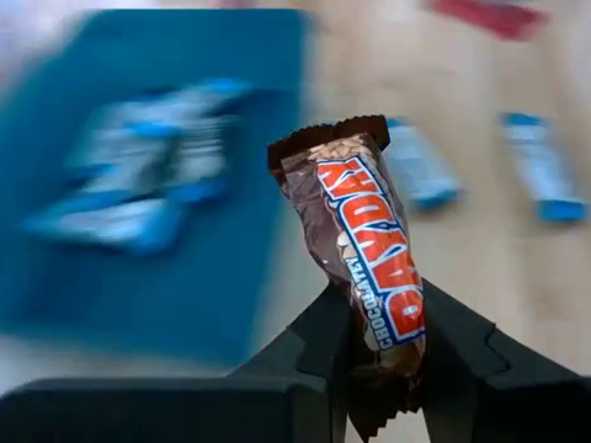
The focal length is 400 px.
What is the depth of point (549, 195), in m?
0.256
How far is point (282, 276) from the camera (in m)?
0.251
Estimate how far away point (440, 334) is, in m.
0.074
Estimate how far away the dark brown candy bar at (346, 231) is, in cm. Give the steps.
Real size ≈ 7.1 cm
Endpoints: (323, 125), (387, 418)
Apparent size = √((387 − 323)² + (418 − 125)²) = 300 px
Depth = focal length × real size / apparent size = 400 × 7.1 / 300 = 9.5 cm
